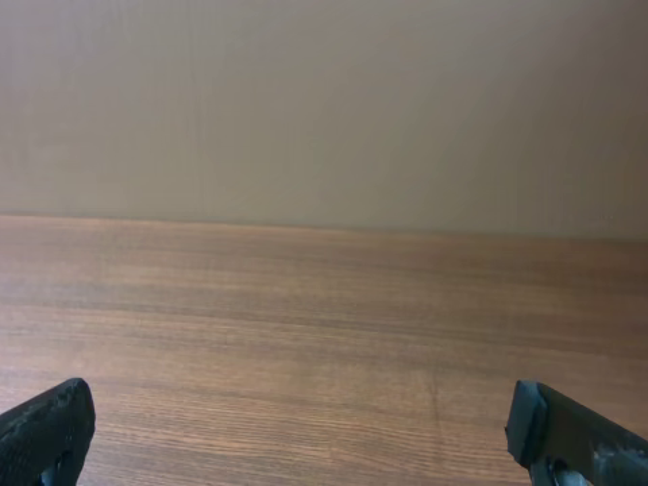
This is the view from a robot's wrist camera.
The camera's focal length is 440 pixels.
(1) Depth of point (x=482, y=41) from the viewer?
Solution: Approximately 51.2 cm
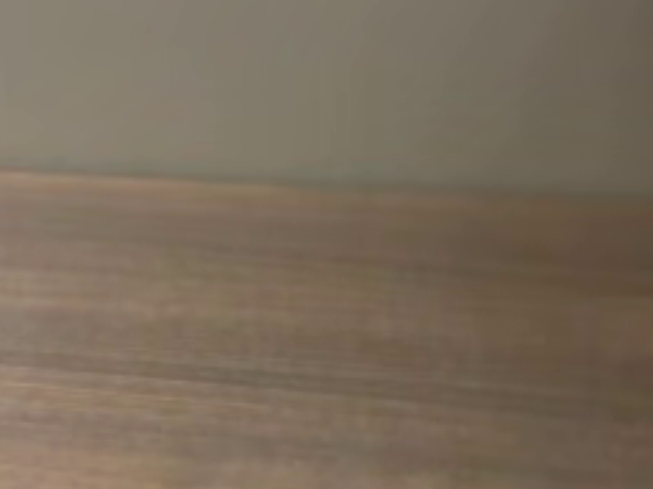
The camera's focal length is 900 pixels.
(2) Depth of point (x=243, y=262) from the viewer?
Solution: Approximately 52.5 cm
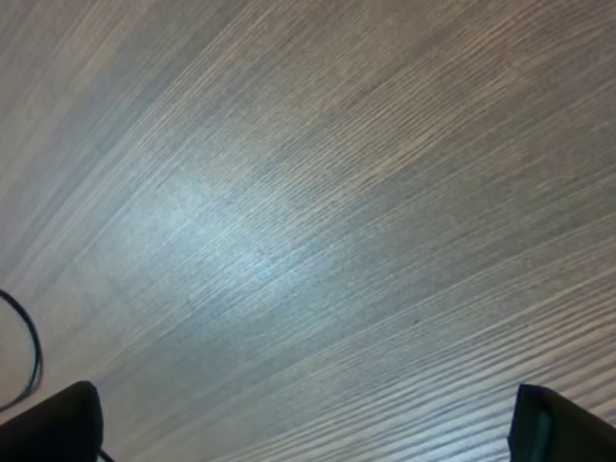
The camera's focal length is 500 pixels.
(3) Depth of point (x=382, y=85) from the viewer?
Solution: Approximately 31.2 cm
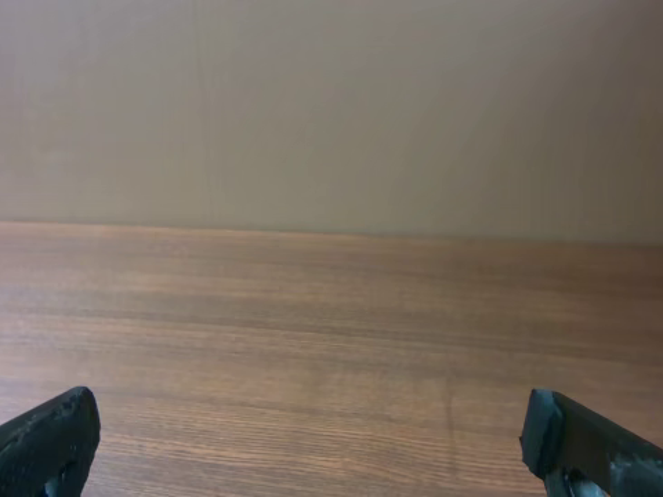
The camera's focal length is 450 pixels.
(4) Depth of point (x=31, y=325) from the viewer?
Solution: Approximately 43.0 cm
